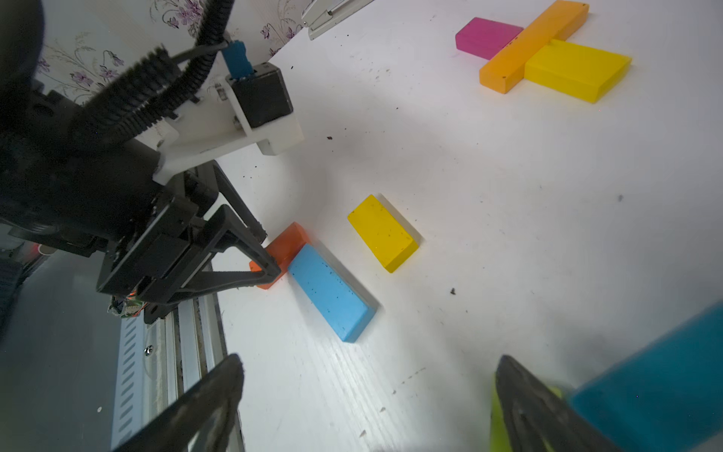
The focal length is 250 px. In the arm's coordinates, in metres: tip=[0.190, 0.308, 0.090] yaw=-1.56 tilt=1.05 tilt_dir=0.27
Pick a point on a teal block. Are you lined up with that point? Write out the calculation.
Teal block: pixel (656, 384)
Going straight down, the gripper lands at: (418, 376)
Error right in the picture ≈ 0.108 m
Error up in the picture ≈ -0.003 m
Picture right, in the arm's axes = (cos(yaw), sin(yaw)) = (cos(-1.56), sin(-1.56)) = (0.011, -1.000)
Picture up, in the arm's axes = (-sin(yaw), cos(yaw)) = (1.000, 0.011)
Move = error right × picture right + error up × picture up = 0.108 × (0.011, -1.000) + (-0.003) × (1.000, 0.011) = (-0.002, -0.108) m
Goal = tip + move = (0.190, 0.308) + (-0.002, -0.108) = (0.188, 0.200) m
Length of the move = √((-0.002)² + (-0.108)²) = 0.108 m
Lined up (within 0.02 m)? 0.108 ≥ 0.02, so no
